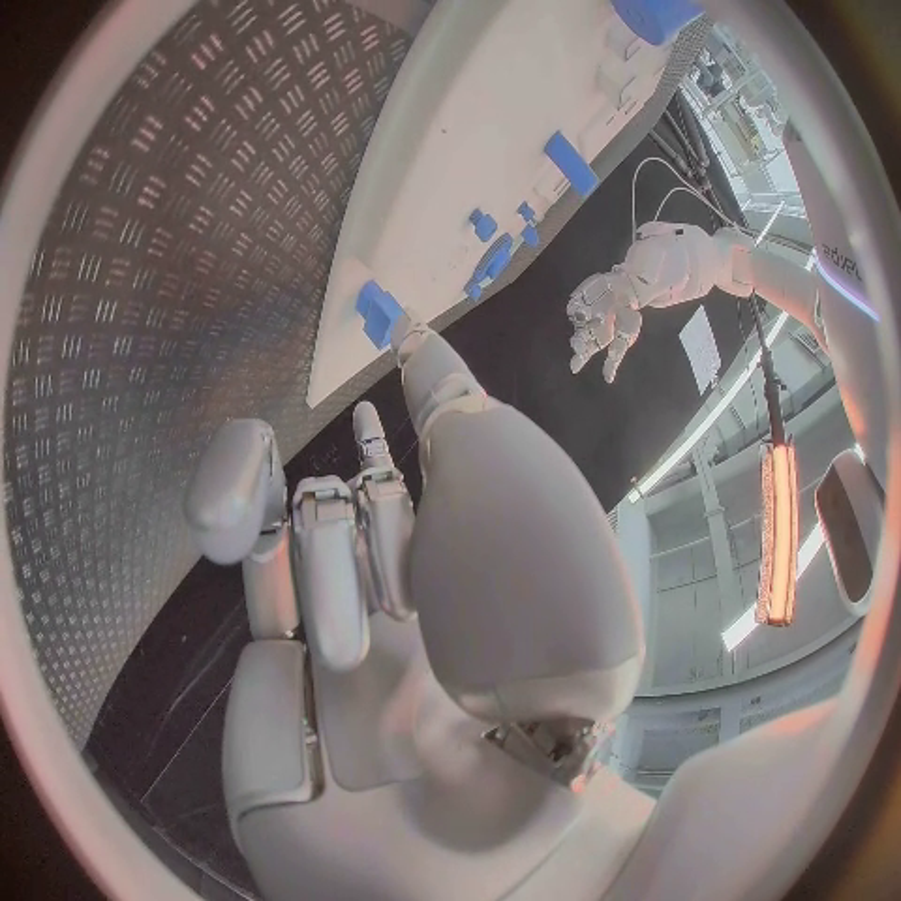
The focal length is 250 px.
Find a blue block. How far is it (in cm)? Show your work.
Pixel: (380, 310)
Endpoints: (364, 326), (393, 297)
Span in the image = √((393 − 364)² + (326 − 297)²) = 41 px
Actual span ≈ 2.2 cm
Depth = focal length × actual span / span in the image = 250 × 2.2 / 41 = 13.4 cm
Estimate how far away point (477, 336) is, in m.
1.023
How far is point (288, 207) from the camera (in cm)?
5.9
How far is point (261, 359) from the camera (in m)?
0.103
